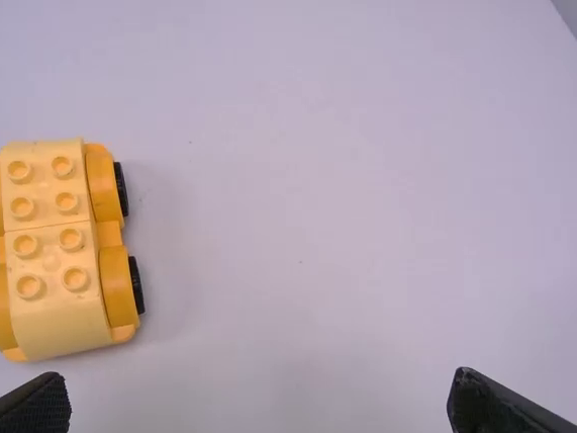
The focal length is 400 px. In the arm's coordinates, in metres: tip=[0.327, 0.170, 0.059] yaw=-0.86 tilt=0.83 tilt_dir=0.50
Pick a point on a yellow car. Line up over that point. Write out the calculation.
Yellow car: pixel (52, 319)
Spot straight below the gripper: (212, 393)
Error right in the picture ≈ -0.066 m
Error up in the picture ≈ 0.026 m
Picture right, in the arm's axes = (cos(yaw), sin(yaw)) = (cos(-0.86), sin(-0.86)) = (0.652, -0.758)
Picture up, in the arm's axes = (-sin(yaw), cos(yaw)) = (0.758, 0.652)
Move = error right * picture right + error up * picture up = -0.066 * (0.652, -0.758) + 0.026 * (0.758, 0.652) = (-0.023, 0.067) m
Target = tip + move = (0.327, 0.170) + (-0.023, 0.067) = (0.304, 0.237) m
Distance to move = sqrt((-0.023)^2 + 0.067^2) = 0.071 m
Lined up before the move (within 0.02 m)? 0.071 >= 0.02, so no
